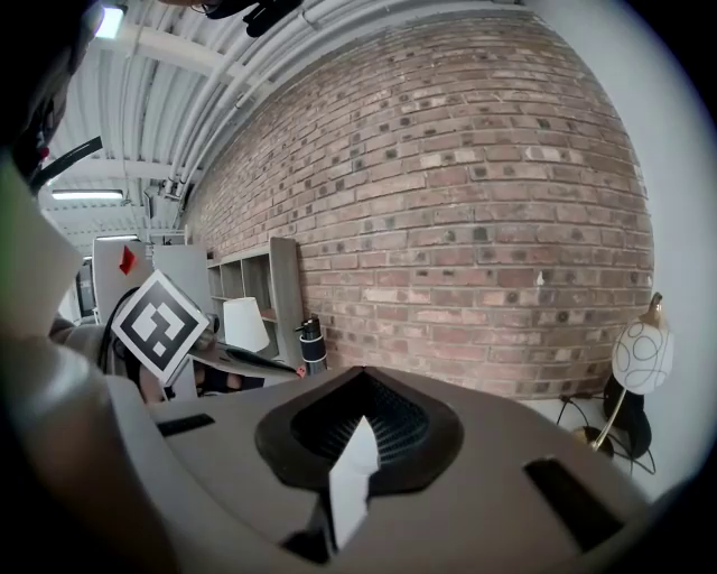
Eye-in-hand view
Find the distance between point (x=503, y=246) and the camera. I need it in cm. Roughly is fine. 37 cm
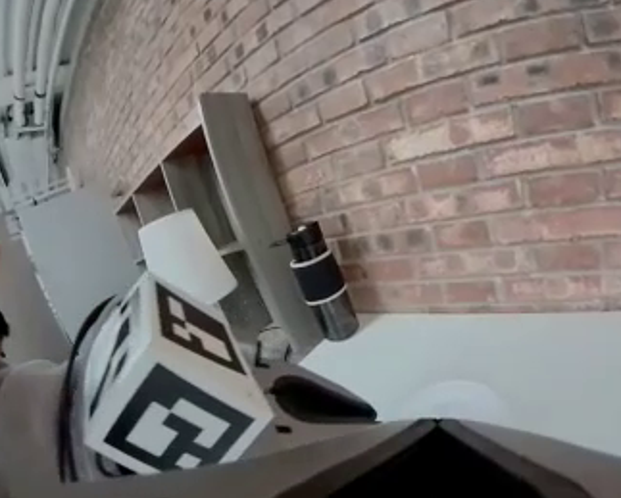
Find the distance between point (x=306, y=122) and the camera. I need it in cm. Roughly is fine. 62 cm
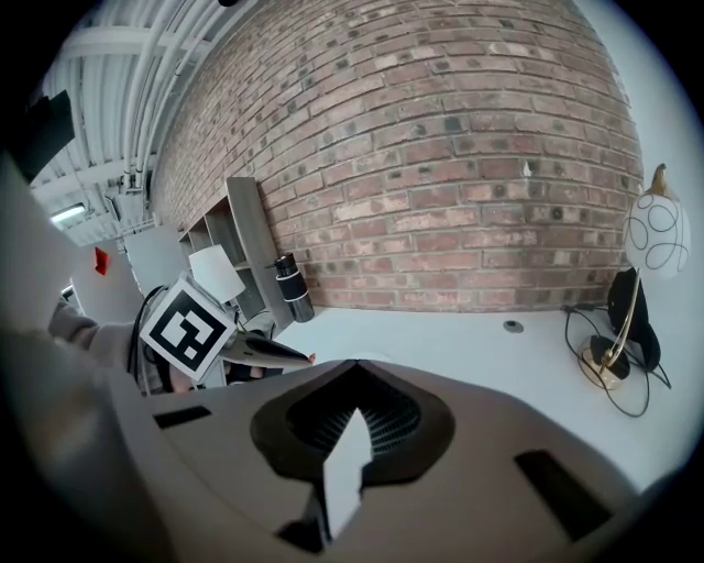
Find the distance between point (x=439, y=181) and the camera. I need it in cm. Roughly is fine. 35 cm
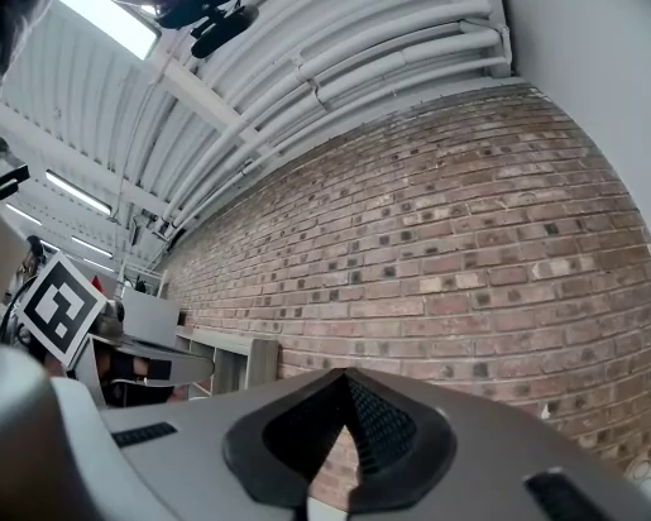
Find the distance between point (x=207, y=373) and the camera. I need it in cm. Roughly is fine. 17 cm
